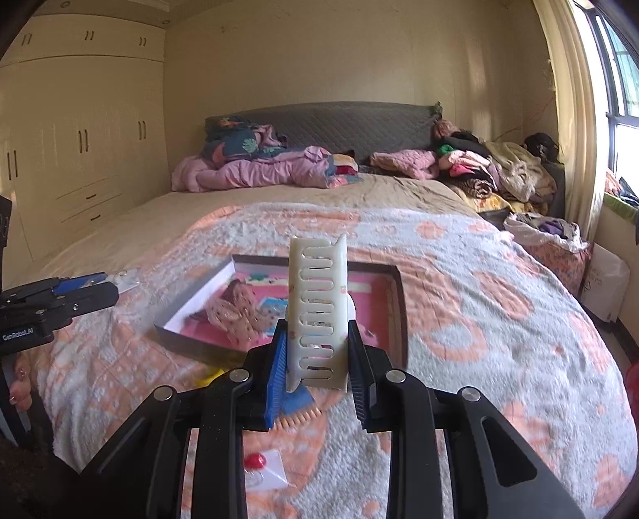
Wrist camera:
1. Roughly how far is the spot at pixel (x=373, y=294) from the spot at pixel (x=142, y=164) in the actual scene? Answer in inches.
114.5 in.
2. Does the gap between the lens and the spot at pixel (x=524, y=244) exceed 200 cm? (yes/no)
No.
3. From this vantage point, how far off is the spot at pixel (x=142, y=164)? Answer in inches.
84.5 in.
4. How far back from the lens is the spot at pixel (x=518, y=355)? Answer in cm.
24.1 cm.
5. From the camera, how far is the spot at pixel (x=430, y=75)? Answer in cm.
169.8 cm.
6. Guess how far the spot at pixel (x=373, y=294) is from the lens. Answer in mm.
394 mm.
